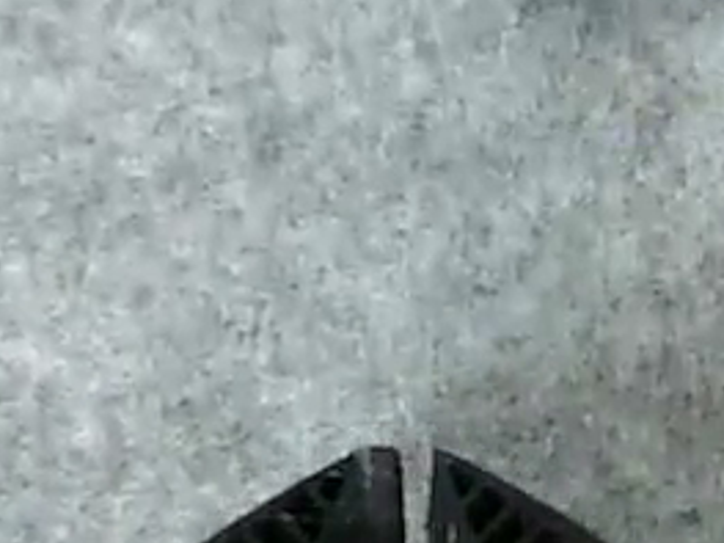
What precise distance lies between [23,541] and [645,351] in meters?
0.07

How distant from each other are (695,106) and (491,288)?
30 millimetres

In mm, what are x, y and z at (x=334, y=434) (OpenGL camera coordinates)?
(-3, -18, -139)

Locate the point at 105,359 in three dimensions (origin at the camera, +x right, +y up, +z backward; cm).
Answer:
(-2.9, -1.0, -14.4)

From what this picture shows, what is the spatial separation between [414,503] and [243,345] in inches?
1.02

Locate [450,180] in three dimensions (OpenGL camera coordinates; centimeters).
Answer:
(1.0, 1.0, -14.0)

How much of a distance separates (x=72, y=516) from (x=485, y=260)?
54mm

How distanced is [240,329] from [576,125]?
4.4 cm

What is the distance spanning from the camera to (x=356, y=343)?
0.458 ft

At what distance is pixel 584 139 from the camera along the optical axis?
13.8 cm

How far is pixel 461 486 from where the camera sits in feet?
0.41

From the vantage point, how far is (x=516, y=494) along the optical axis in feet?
0.39

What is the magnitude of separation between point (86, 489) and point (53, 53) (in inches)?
1.98

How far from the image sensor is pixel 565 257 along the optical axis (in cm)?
13.7

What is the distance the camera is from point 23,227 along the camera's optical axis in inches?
5.80

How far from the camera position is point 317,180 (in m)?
0.14

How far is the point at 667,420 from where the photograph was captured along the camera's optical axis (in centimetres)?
13.3

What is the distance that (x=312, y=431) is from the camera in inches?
5.50
